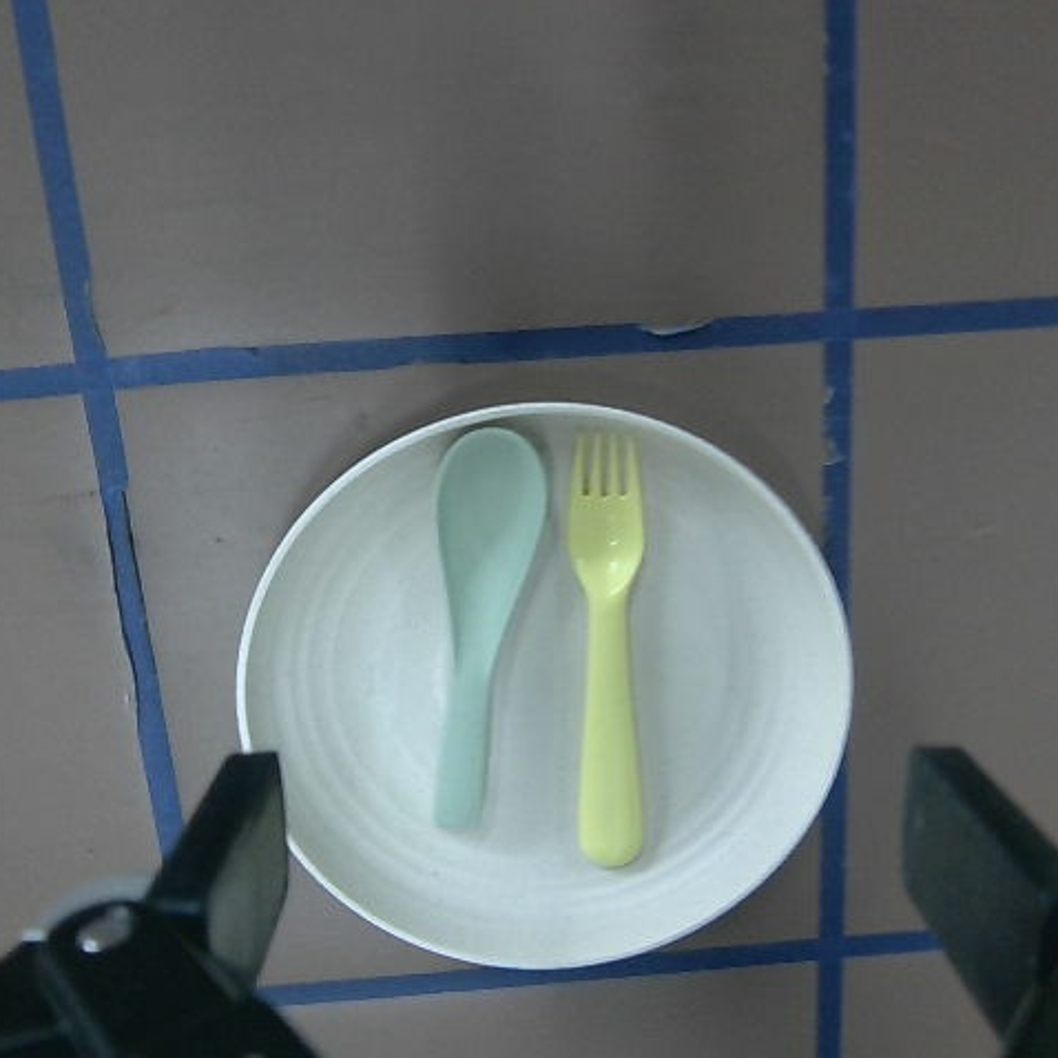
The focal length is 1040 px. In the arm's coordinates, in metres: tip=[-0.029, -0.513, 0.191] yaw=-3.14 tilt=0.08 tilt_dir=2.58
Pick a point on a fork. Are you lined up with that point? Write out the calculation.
Fork: pixel (605, 492)
Spot straight below the gripper: (530, 506)
Offset right in the image ≈ 0.026 m
Offset up in the image ≈ 0.003 m
Image right, in the arm's axes = (cos(yaw), sin(yaw)) = (cos(-3.14), sin(-3.14)) = (-1.000, -0.002)
Image up, in the arm's axes = (-sin(yaw), cos(yaw)) = (0.002, -1.000)
Move = offset right × image right + offset up × image up = 0.026 × (-1.000, -0.002) + 0.003 × (0.002, -1.000) = (-0.026, -0.003) m
Goal = tip + move = (-0.029, -0.513) + (-0.026, -0.003) = (-0.055, -0.516) m
Distance to move = √((-0.026)² + (-0.003)²) = 0.026 m
Lined up (within 0.02 m)? 0.026 ≥ 0.02, so no
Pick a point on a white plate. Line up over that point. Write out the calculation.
White plate: pixel (738, 620)
Spot straight below the gripper: (530, 506)
Offset right in the image ≈ 0.073 m
Offset up in the image ≈ -0.046 m
Image right, in the arm's axes = (cos(yaw), sin(yaw)) = (cos(-3.14), sin(-3.14)) = (-1.000, -0.002)
Image up, in the arm's axes = (-sin(yaw), cos(yaw)) = (0.002, -1.000)
Move = offset right × image right + offset up × image up = 0.073 × (-1.000, -0.002) + (-0.046) × (0.002, -1.000) = (-0.073, 0.046) m
Goal = tip + move = (-0.029, -0.513) + (-0.073, 0.046) = (-0.102, -0.467) m
Distance to move = √((-0.073)² + 0.046²) = 0.086 m
Lined up before the move (within 0.02 m)? 0.086 ≥ 0.02, so no
